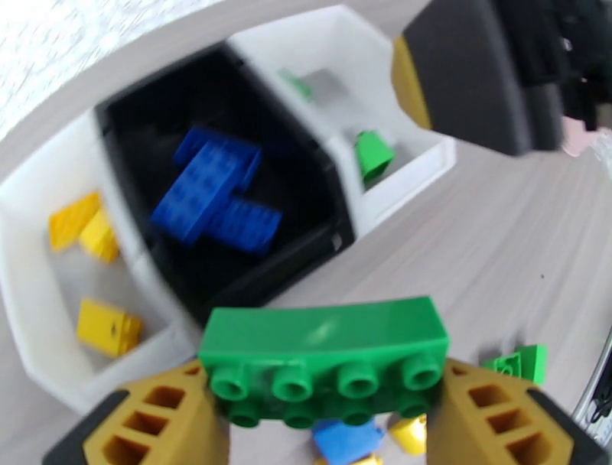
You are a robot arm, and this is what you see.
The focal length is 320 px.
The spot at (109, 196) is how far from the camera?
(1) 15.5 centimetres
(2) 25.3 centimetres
(1)
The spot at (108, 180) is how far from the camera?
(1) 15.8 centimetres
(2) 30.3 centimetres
(1)
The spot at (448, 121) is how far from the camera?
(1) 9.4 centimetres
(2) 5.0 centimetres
(1)
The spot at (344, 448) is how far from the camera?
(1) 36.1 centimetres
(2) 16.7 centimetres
(2)
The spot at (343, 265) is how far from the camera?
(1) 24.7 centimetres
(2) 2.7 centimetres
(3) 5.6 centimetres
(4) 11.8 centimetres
(1)
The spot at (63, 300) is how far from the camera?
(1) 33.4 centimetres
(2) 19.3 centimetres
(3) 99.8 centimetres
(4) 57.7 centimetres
(2)
